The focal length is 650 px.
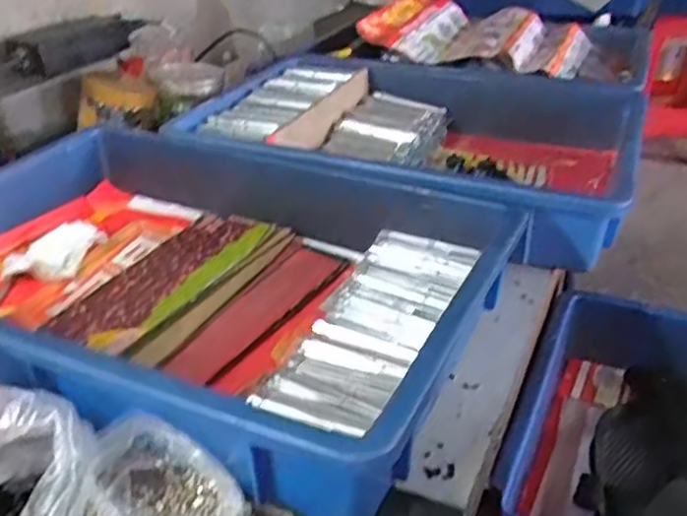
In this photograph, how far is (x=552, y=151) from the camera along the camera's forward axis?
0.732 meters

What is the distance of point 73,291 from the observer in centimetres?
52.4

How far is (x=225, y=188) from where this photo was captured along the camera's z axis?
64.0cm

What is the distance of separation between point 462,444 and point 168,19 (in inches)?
31.44

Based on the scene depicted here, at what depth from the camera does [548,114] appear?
791 mm

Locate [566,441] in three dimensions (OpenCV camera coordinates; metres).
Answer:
(0.188, 0.155, 0.552)

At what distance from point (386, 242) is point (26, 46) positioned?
45.0cm

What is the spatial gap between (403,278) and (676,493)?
25.0cm

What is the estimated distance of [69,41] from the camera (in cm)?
70.3

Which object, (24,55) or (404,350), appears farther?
(24,55)

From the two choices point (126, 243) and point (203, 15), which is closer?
point (126, 243)

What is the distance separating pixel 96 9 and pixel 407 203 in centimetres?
58.4

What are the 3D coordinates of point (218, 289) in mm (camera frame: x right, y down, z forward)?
(-96, 24, 502)

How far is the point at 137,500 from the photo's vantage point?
350 millimetres

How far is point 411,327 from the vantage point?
46.6 cm

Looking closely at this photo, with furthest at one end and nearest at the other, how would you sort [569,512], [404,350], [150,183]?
[150,183], [569,512], [404,350]

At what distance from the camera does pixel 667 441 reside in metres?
0.548

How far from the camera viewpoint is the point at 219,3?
1006 millimetres

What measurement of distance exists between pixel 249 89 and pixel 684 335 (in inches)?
20.78

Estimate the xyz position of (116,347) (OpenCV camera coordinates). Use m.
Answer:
(-0.153, 0.060, 0.440)

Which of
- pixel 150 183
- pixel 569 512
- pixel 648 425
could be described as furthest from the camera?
pixel 150 183

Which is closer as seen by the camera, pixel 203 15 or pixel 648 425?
pixel 648 425

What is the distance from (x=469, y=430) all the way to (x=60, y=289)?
1.103 feet
